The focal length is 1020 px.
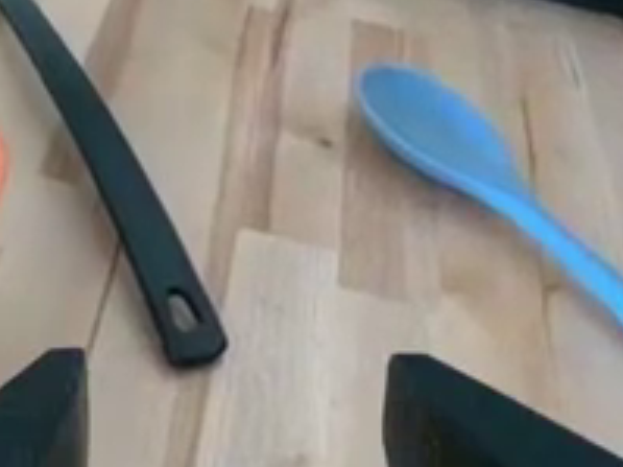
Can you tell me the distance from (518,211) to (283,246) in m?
0.110

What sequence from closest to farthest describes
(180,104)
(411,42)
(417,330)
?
(417,330) → (180,104) → (411,42)

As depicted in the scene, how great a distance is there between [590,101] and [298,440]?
0.307 metres

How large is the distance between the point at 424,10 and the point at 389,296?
24.2 cm

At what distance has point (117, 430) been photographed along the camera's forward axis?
1.101 ft

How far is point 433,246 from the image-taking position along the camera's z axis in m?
0.452

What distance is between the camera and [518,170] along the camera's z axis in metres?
0.512

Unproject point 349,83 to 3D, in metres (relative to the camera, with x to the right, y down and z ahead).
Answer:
(0.017, -0.077, 0.528)

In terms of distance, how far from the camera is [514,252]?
0.465 m

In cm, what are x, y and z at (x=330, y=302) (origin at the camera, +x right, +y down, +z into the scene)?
(0.6, 2.7, 40.9)

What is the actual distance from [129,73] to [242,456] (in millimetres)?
218

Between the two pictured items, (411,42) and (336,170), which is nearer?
(336,170)

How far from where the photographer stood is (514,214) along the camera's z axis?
0.466 metres

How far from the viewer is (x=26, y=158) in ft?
1.376

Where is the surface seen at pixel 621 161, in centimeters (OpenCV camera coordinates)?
(15.4, -3.7, 54.4)

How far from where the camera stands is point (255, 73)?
1.686 ft

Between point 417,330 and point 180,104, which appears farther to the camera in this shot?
point 180,104

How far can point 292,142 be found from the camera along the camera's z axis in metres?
0.480

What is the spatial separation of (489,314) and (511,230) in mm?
60

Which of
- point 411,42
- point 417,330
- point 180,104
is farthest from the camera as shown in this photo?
point 411,42

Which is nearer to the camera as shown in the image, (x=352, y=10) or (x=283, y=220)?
(x=283, y=220)

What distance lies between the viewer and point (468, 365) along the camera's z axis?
1.331 feet

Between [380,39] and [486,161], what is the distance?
0.121m
